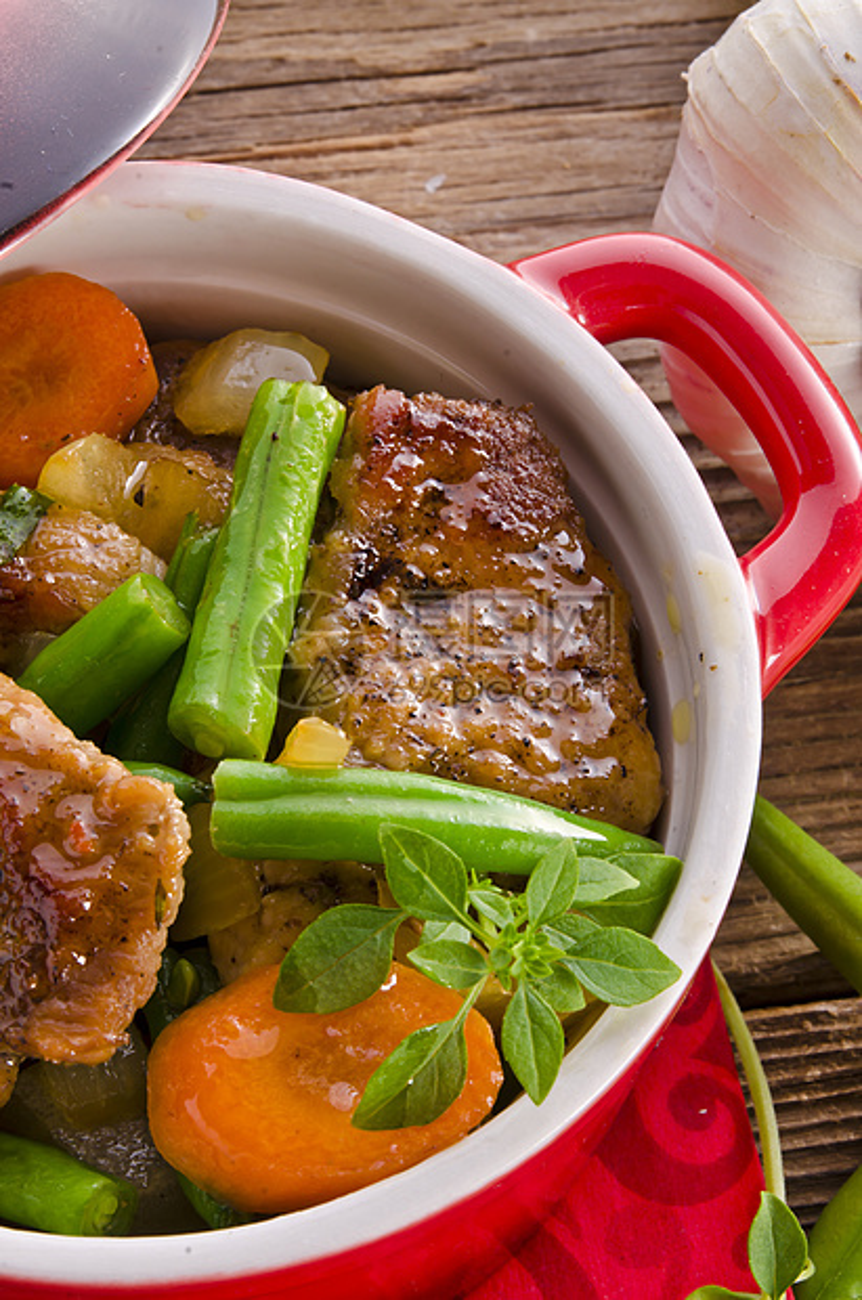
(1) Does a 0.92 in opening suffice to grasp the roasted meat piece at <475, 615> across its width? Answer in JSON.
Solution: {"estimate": false}
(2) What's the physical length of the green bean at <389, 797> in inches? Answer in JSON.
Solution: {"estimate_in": 2.0}
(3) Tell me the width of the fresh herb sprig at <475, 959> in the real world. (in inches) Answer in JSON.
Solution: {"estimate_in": 1.2}
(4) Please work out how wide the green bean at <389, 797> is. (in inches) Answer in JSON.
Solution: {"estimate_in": 0.4}
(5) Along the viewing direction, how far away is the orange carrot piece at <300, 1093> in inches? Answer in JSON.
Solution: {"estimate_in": 8.7}
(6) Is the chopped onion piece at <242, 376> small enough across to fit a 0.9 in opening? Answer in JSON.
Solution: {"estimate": true}
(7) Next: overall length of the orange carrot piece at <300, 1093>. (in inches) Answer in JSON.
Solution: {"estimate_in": 1.5}
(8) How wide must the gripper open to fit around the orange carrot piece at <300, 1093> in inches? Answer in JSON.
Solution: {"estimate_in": 1.0}
